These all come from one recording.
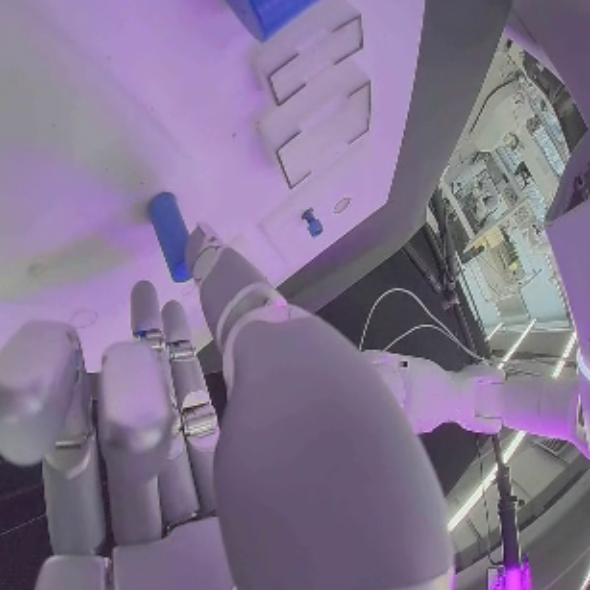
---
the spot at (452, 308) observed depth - 0.734 m.
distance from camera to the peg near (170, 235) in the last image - 0.125 m.
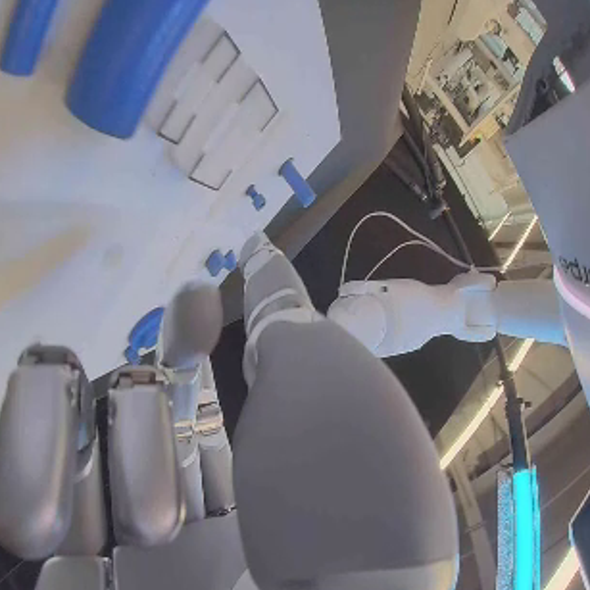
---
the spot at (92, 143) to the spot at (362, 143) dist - 0.447 m.
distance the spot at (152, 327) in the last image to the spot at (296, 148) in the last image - 0.242 m.
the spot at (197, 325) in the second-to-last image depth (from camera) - 0.321 m.
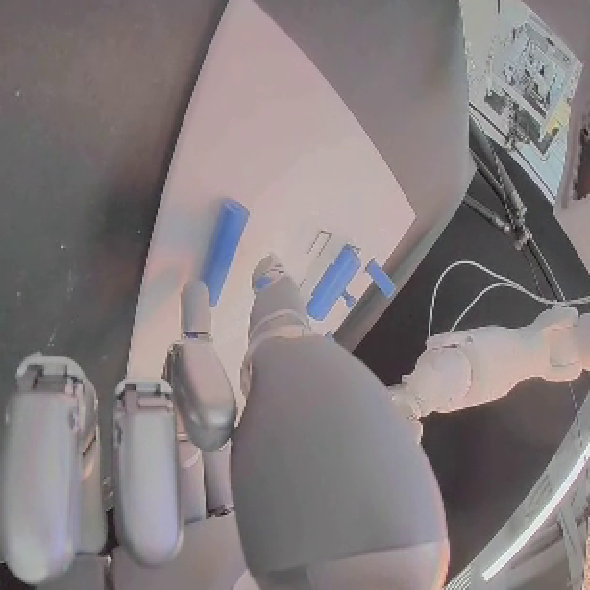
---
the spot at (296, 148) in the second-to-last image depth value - 0.281 m.
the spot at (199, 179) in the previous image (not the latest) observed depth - 0.166 m.
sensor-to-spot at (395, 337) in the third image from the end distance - 0.739 m.
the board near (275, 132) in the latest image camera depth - 0.127 m.
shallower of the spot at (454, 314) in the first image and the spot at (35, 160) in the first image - The spot at (35, 160) in the first image.
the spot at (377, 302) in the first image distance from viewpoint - 0.752 m.
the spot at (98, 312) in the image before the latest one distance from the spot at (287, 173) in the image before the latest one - 0.223 m.
